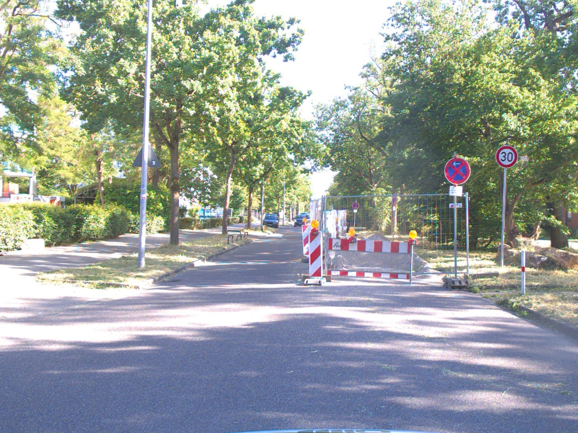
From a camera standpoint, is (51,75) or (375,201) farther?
(375,201)

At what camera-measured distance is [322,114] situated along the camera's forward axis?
5276cm

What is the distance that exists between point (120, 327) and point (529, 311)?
6453 millimetres

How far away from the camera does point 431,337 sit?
24.6 ft

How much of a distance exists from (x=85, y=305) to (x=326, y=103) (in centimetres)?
4202

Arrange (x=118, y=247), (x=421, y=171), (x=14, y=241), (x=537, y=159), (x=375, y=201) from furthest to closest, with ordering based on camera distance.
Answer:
(x=375, y=201) → (x=421, y=171) → (x=118, y=247) → (x=537, y=159) → (x=14, y=241)

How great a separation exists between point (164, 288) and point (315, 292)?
3.55 metres

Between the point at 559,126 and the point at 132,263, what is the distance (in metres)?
16.0

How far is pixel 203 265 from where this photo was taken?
1952cm

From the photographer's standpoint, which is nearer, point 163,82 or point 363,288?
point 363,288

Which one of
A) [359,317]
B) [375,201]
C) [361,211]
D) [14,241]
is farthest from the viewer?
[361,211]

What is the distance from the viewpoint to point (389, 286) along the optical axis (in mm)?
13224

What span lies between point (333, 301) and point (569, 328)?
4023 mm

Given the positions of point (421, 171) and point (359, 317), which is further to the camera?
point (421, 171)

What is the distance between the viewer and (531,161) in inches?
942

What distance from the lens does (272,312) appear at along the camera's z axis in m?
9.44

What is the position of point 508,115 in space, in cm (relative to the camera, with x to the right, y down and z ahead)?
(738, -323, 1928)

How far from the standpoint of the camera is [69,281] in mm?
13250

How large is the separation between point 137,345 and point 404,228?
4140cm

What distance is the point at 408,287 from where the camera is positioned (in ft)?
43.4

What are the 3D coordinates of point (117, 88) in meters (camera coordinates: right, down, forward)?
(-5.86, -4.17, 20.23)

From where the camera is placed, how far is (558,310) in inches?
350

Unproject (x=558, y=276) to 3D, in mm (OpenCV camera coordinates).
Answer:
(6390, 1371, 13581)
